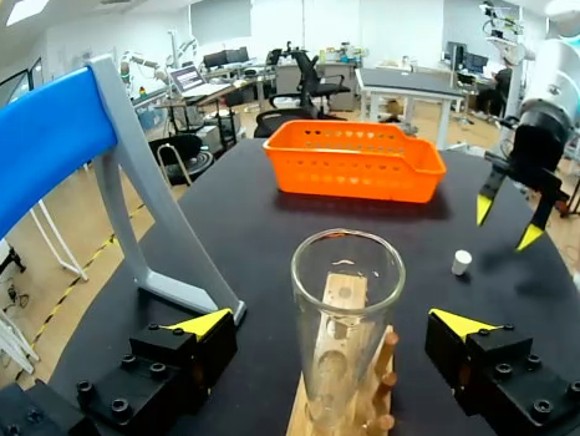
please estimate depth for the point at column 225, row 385 0.208 m.
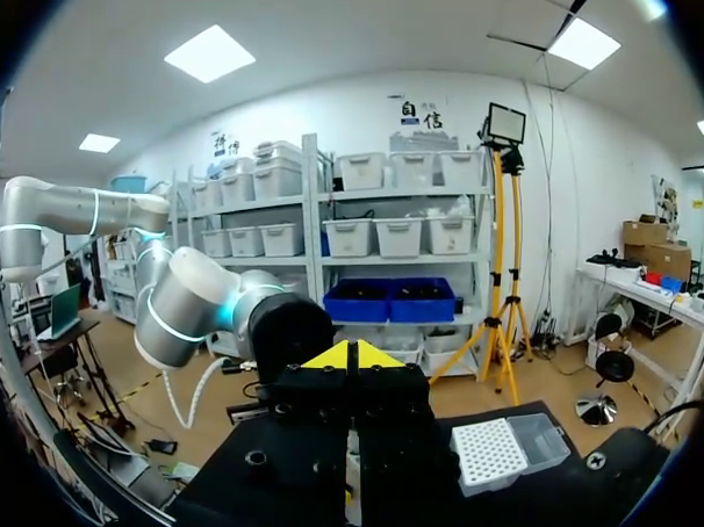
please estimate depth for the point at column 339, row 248 1.528 m.
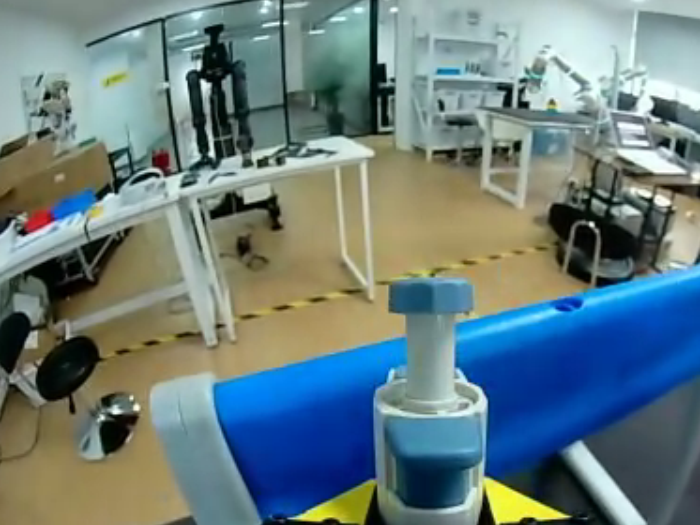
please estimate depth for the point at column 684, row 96 3.702 m.
